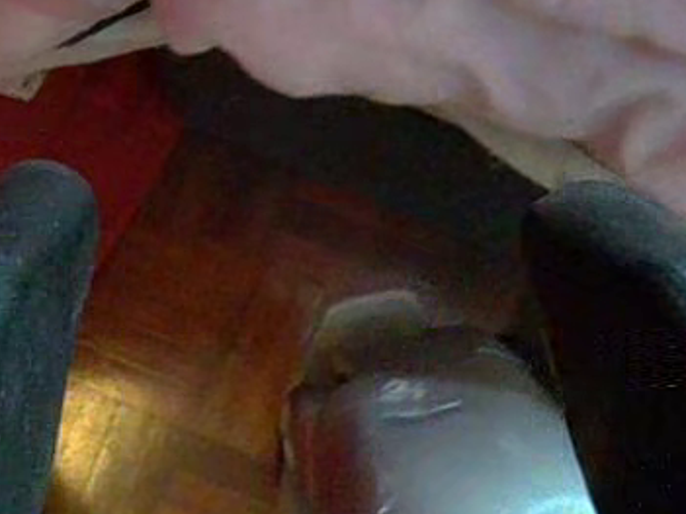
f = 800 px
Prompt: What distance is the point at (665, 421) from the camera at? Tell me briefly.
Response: Roughly 7.6 cm from the viewpoint.

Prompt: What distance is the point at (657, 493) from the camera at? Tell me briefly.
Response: Roughly 7.8 cm from the viewpoint.

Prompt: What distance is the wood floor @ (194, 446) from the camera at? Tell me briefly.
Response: Roughly 55.6 cm from the viewpoint.

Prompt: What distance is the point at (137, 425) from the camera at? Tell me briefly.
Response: Roughly 55.3 cm from the viewpoint.

